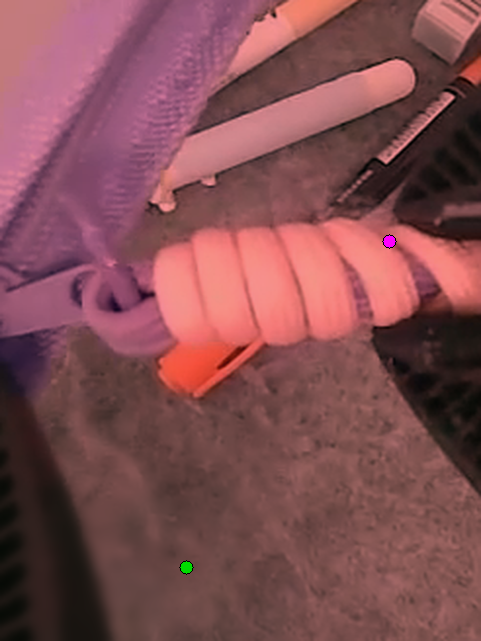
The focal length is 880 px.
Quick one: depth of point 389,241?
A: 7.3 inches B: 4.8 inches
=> B
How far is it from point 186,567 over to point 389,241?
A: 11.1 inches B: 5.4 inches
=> B
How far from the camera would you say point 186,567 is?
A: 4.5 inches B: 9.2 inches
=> B
